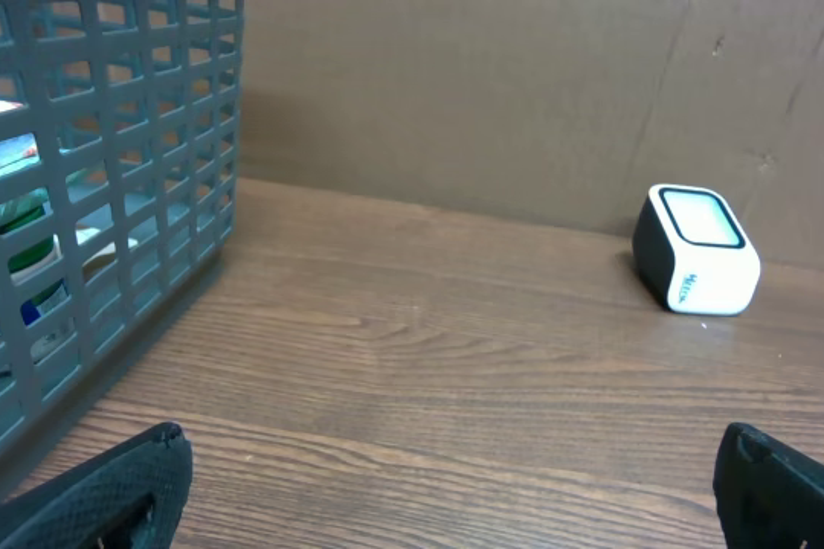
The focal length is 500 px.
Query: Compared with the jaws, is the scanner on the left or the right?
A. left
B. right
Result: B
Query: Does the packets appear on the right-hand side relative to the gripper?
A. No
B. Yes
Result: A
Query: Quick check: fingertips to the scanner, along the approach axis, how far?
A. 29.0 in
B. 14.0 in
Result: B
Query: What distance along the pointing axis separates the jaws from the packets?
A. 7.4 in
B. 4.9 in
C. 16.9 in
D. 11.2 in
Result: B
